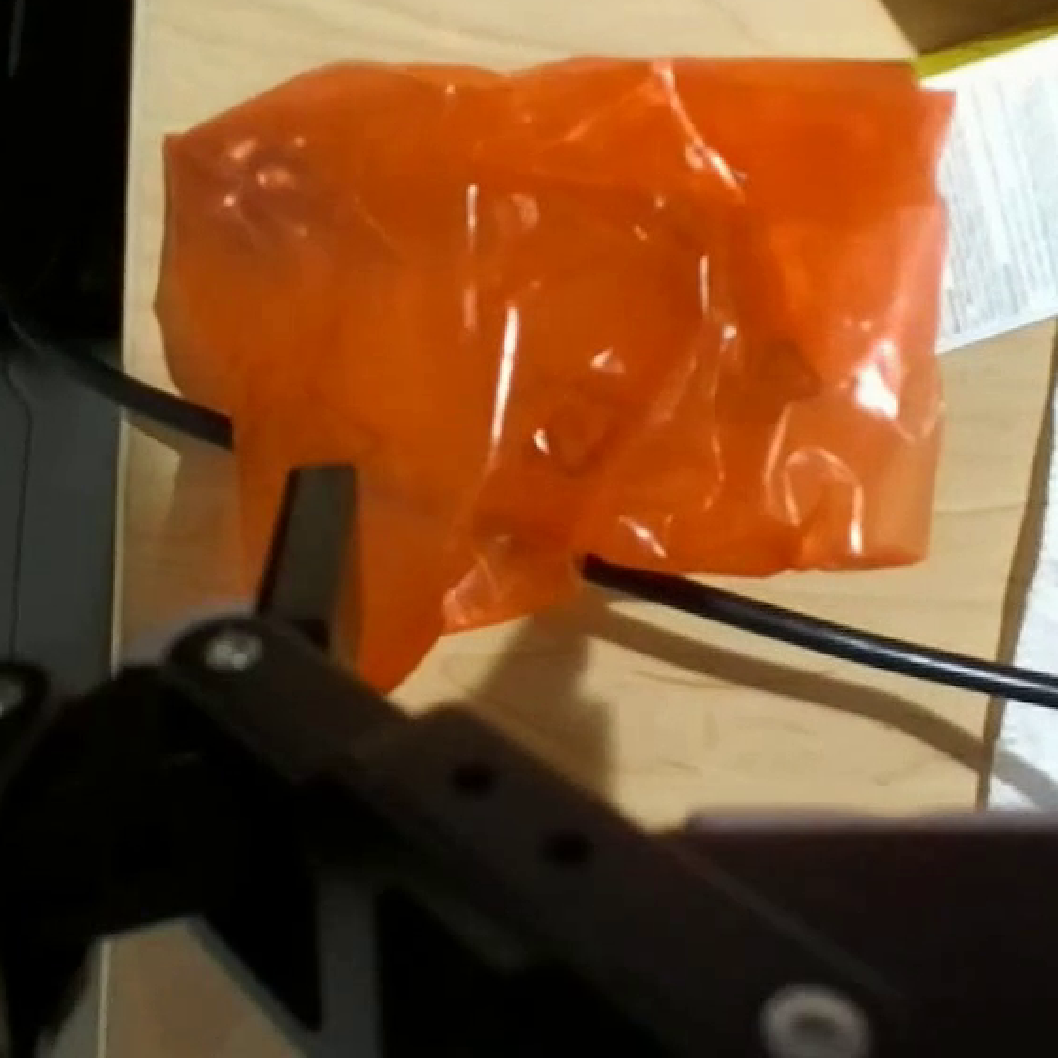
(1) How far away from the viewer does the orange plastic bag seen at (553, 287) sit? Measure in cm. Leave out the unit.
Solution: 23.5
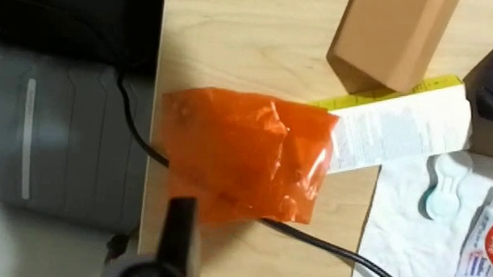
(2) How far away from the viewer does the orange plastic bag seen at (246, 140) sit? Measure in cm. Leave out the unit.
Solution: 45.4
